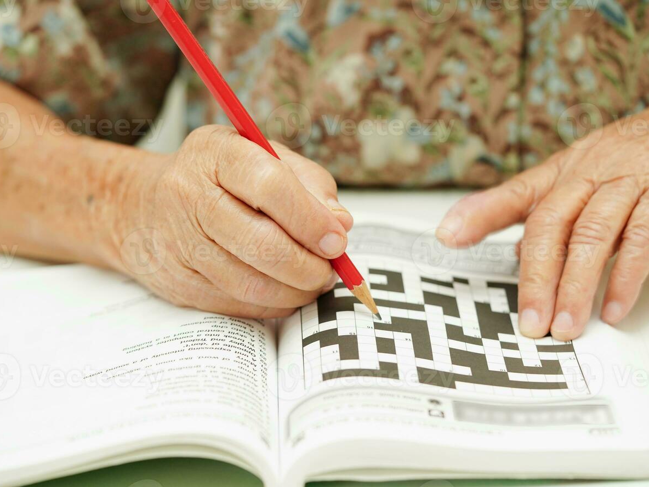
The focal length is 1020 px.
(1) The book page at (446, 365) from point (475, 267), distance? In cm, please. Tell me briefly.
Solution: Roughly 8 cm in a straight line.
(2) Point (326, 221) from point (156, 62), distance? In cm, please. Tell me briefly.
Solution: Roughly 23 cm in a straight line.
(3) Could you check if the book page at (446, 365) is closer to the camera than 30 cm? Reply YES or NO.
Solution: NO
